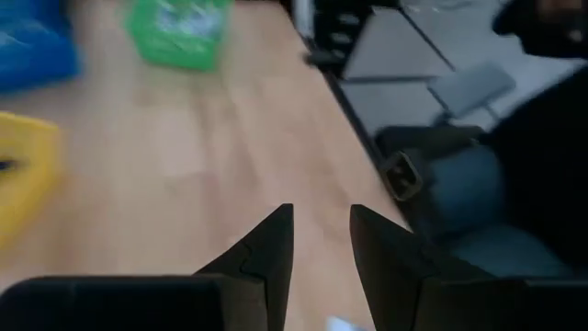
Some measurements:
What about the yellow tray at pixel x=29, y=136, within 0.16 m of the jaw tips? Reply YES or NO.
NO

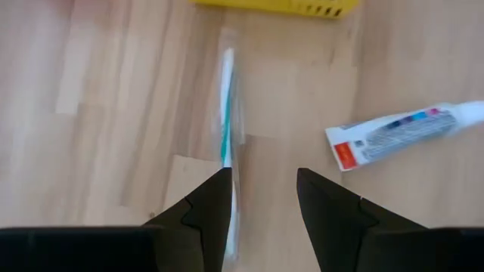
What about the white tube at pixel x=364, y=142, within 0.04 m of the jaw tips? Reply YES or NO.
NO

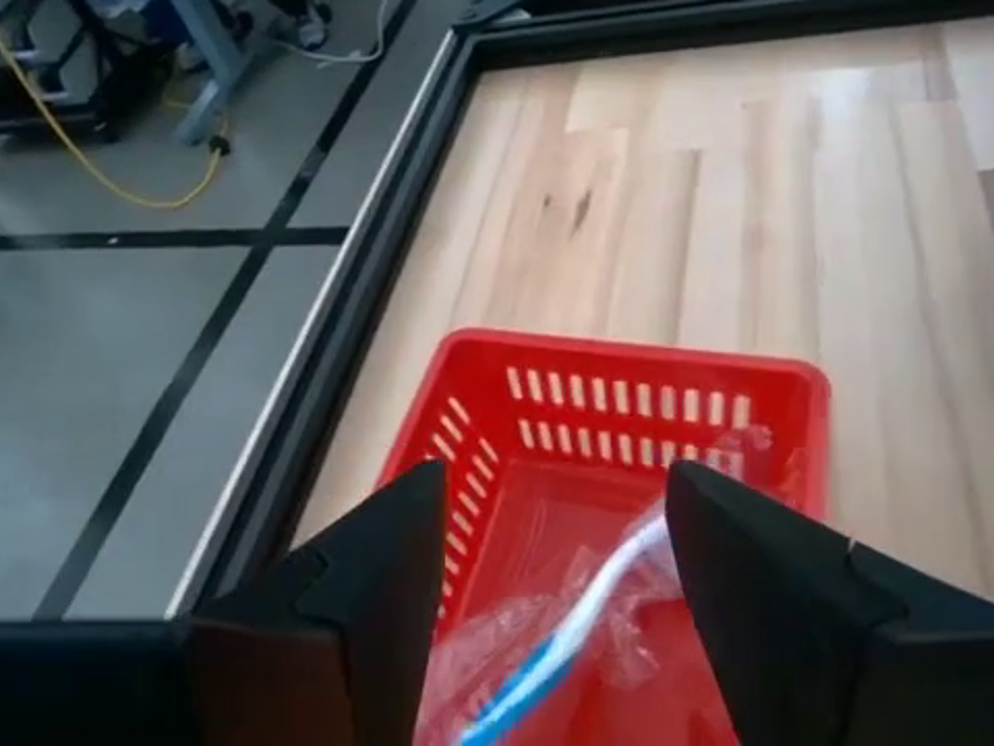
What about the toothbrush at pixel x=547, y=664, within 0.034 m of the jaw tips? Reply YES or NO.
NO

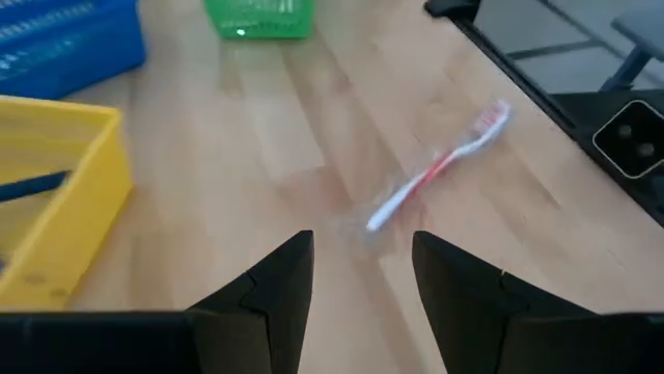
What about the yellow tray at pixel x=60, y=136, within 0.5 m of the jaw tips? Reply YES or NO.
YES

